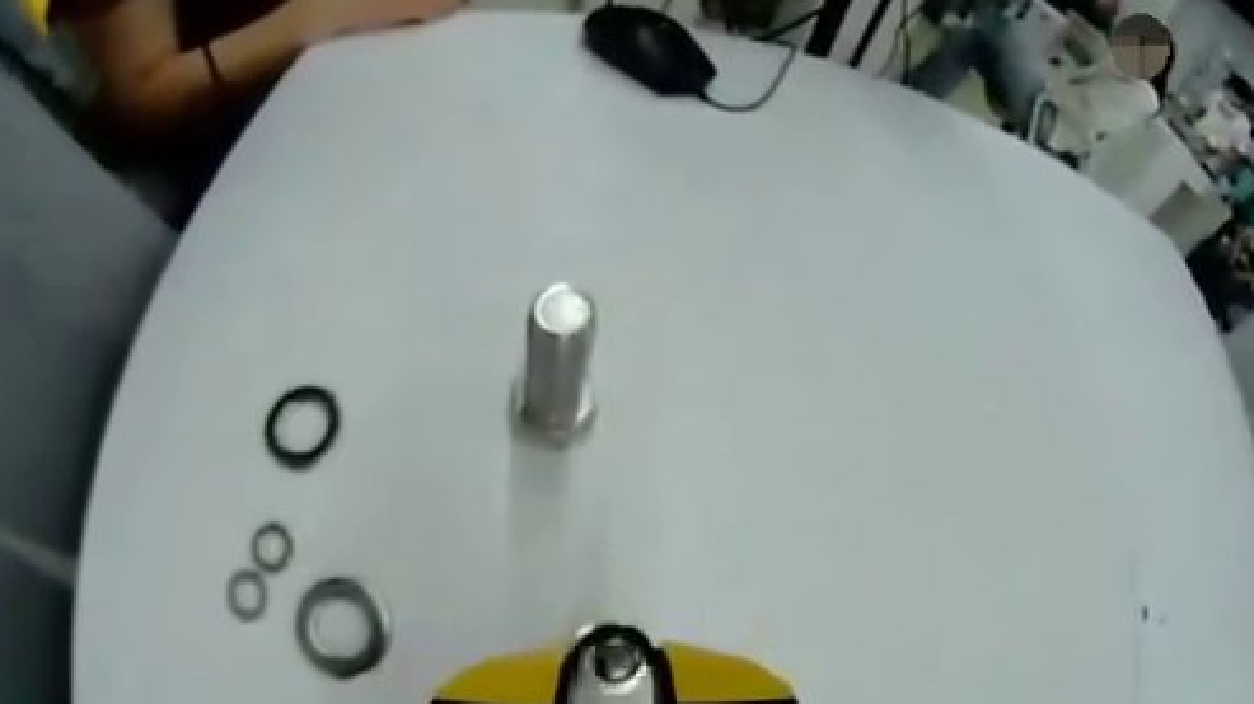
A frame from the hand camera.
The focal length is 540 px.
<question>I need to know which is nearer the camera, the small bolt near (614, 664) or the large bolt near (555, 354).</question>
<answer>small bolt</answer>
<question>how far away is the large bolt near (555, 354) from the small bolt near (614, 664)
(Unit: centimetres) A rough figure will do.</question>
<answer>9</answer>
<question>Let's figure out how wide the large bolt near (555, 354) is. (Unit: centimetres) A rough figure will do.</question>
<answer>2</answer>
